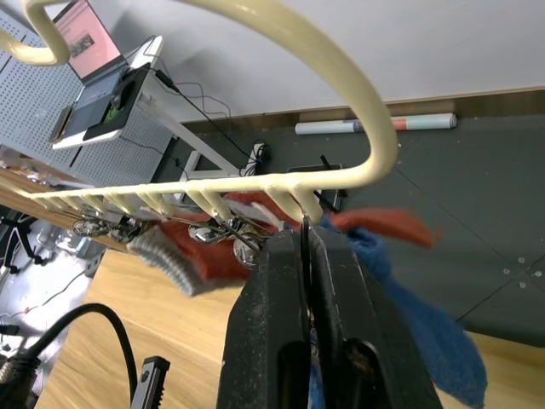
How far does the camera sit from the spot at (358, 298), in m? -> 0.065 meters.
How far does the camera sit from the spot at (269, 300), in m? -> 0.065 meters.
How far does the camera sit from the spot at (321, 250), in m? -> 0.081 meters.
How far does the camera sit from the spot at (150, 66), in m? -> 1.057 meters.
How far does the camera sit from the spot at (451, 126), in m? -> 1.096 meters.
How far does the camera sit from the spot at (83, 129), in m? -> 1.123 meters.
